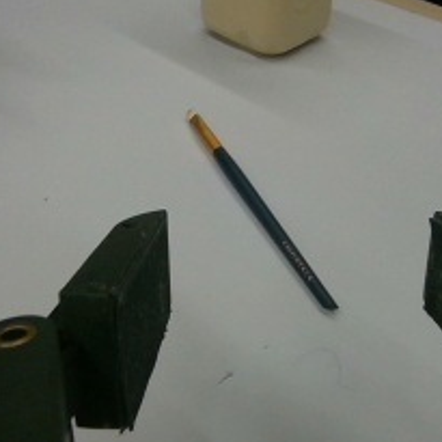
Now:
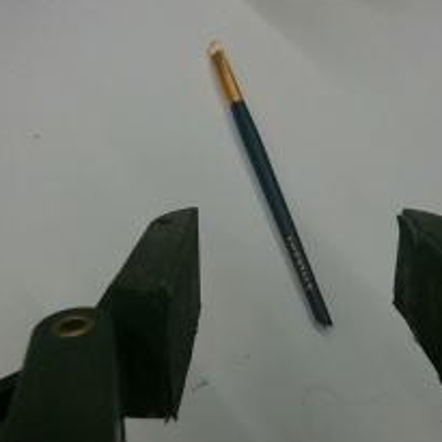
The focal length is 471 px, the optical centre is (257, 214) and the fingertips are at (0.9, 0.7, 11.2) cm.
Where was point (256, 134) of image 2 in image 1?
[239, 170]
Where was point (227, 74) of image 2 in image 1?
[205, 130]
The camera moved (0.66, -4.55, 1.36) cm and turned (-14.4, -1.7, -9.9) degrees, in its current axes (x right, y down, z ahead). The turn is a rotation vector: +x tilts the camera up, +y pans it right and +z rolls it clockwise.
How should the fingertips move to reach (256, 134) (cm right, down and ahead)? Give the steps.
Same point in image 1: (239, 170)
Lens distortion: small
With the camera's turn undone = (239, 170) rotated by (14.4, 1.7, 9.9) degrees = (271, 44)
Parallax in y = 44 - 134 = -90 px
Pixels from centre = 44 - 214 = -170 px
Depth = (focal length * move down - pixels from centre * move ahead) / parallax = (471 * (-4.55) - (-170) * 1.36) / (-90) = (-2143.05 - (-231.2)) / (-90) = -1911.85 / (-90) = 21.2 cm
Right of the camera = (x - centre x) * depth / focal length = (256 - 257) * 21.2 / 471 = 0.0 cm
Down from the camera = (y - centre y) * depth / focal length = (134 - 214) * 21.2 / 471 = -3.6 cm
Offset = (right, down, depth) - fingertips = (0.0, -3.6, 21.2) - (0.9, 0.7, 11.2) = (-0.9, -4.3, 10.0) cm
Between the fingers? no
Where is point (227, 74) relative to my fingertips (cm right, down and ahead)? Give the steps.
Same point in image 1: (205, 130)
Lens distortion: small
With the camera's turn undone = (205, 130) rotated by (14.4, 1.7, 9.9) degrees = (243, -7)
Parallax in y = -7 - 74 = -81 px
Pixels from centre = -7 - 214 = -221 px
Depth = (focal length * move down - pixels from centre * move ahead) / parallax = (471 * (-4.55) - (-221) * 1.36) / (-81) = (-2143.05 - (-300.56)) / (-81) = -1842.49 / (-81) = 22.7 cm
Right of the camera = (x - centre x) * depth / focal length = (227 - 257) * 22.7 / 471 = -1.4 cm
Down from the camera = (y - centre y) * depth / focal length = (74 - 214) * 22.7 / 471 = -6.7 cm
Offset = (right, down, depth) - fingertips = (-1.4, -6.7, 22.7) - (0.9, 0.7, 11.2) = (-2.3, -7.4, 11.5) cm
Between the fingers? no
